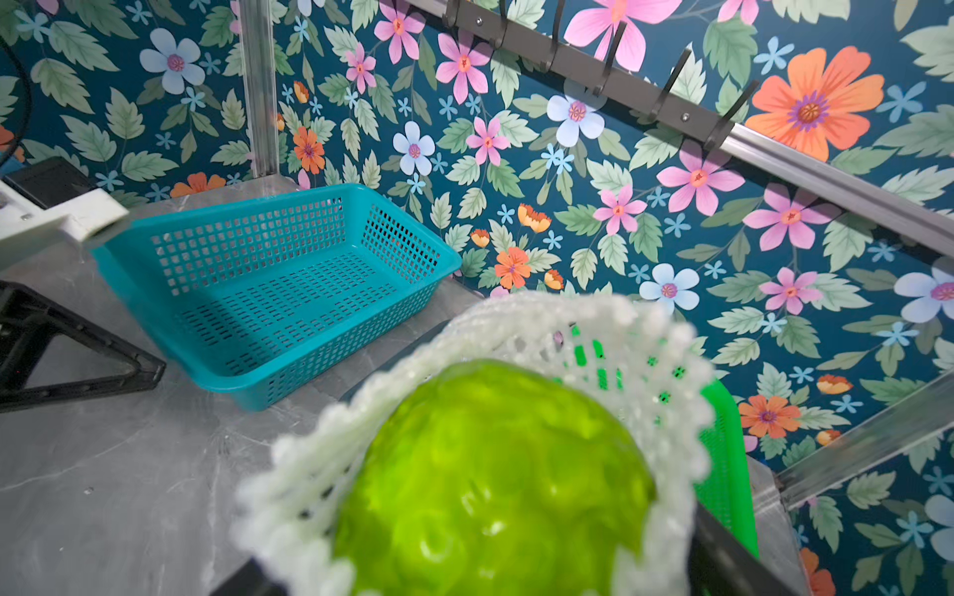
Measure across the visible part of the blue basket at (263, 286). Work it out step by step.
Physical size ≈ 36.4 cm
Edge pixels: (156, 343), (384, 198)
Apparent size = √((384 − 156)² + (343 − 198)²) = 270 px
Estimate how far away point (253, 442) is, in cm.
35.9
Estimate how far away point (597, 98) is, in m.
0.469
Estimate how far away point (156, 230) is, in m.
0.396
